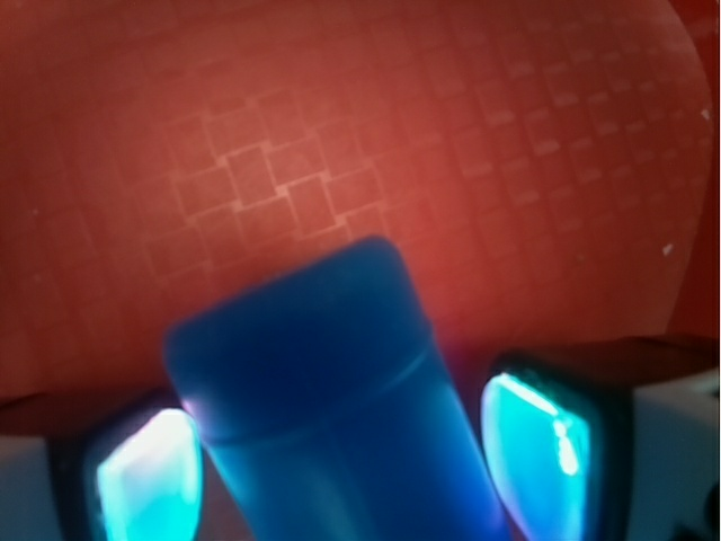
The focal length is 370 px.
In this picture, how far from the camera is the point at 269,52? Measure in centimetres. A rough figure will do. 8 cm
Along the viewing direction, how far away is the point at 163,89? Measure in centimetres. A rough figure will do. 7 cm
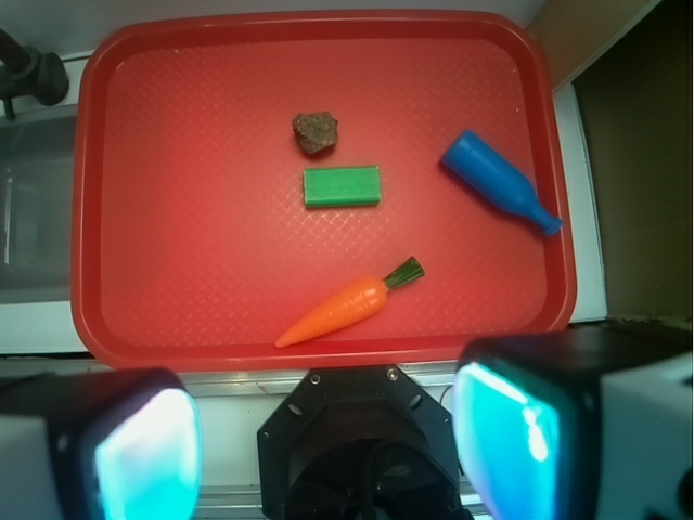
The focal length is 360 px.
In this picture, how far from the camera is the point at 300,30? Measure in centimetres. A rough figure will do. 31 cm
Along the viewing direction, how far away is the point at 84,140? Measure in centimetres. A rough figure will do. 28 cm
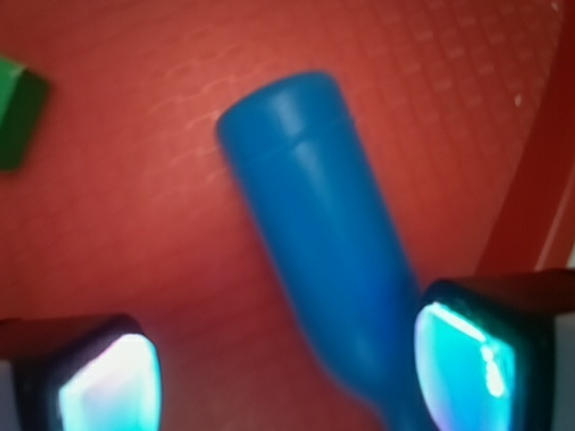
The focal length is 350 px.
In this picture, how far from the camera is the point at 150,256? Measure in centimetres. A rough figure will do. 10 cm
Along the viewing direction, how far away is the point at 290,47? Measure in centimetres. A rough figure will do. 11 cm
